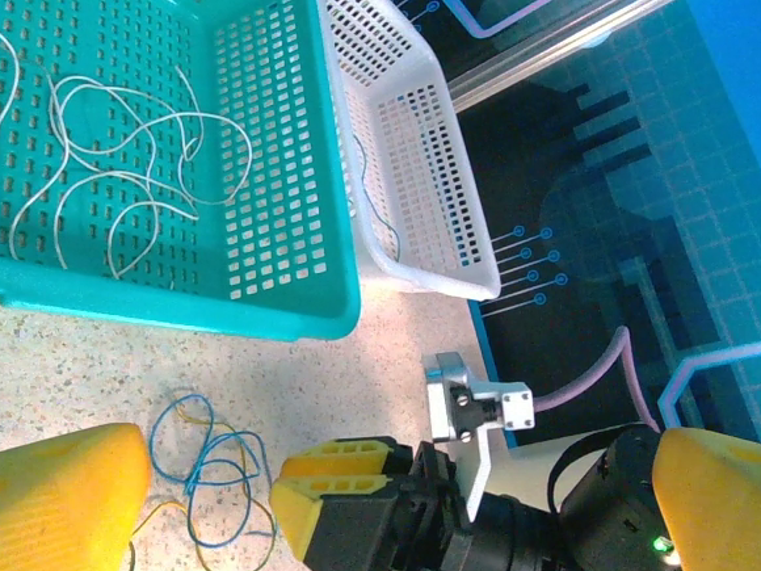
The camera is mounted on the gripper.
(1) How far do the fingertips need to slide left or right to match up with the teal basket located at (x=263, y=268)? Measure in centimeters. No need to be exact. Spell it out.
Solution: Left ten centimetres.
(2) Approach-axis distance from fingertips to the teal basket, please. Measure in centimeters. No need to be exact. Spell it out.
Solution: Twenty-five centimetres.
